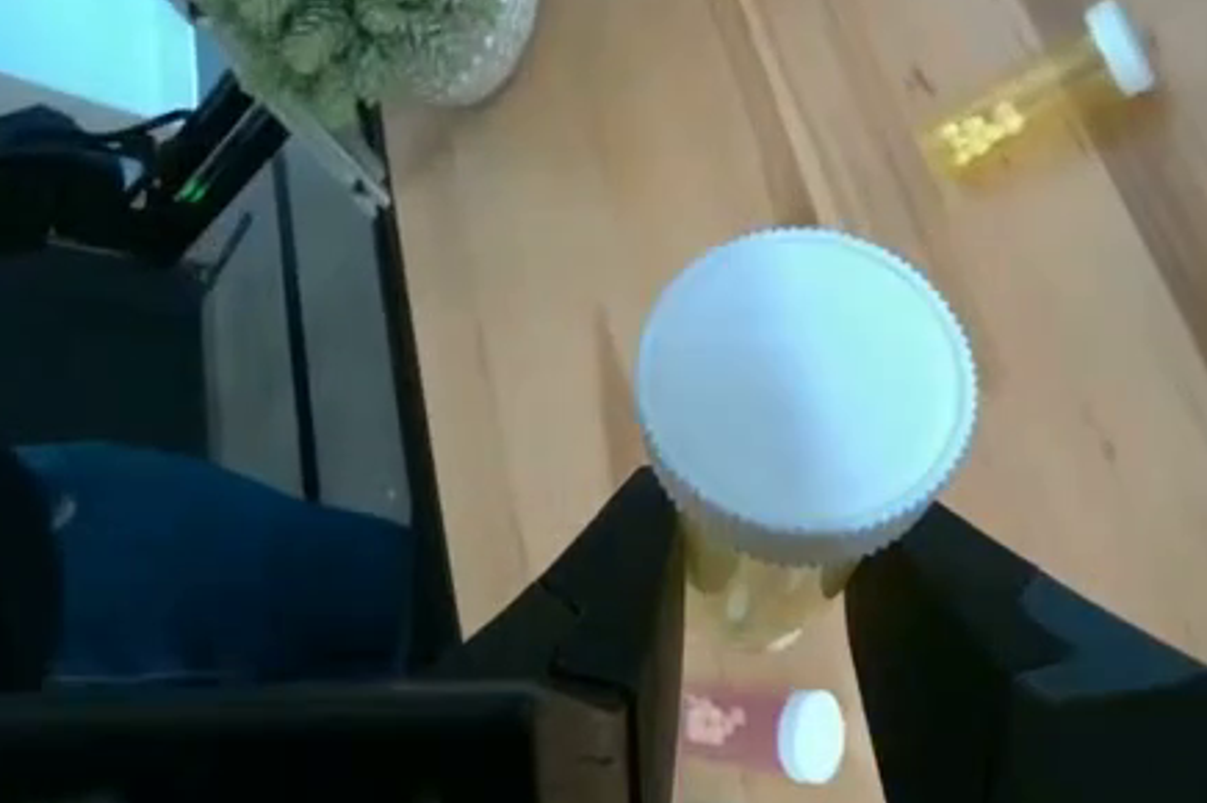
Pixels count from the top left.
- Do you know how wide the white cap at column 806, row 364 is, in meters? Format: JSON
- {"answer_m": 0.026}
- Need depth of the white cap at column 806, row 364 from the camera. (in meters) Format: JSON
- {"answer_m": 0.068}
- Camera distance of the pink bottle at column 757, row 729, in meters? Format: JSON
- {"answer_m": 0.295}
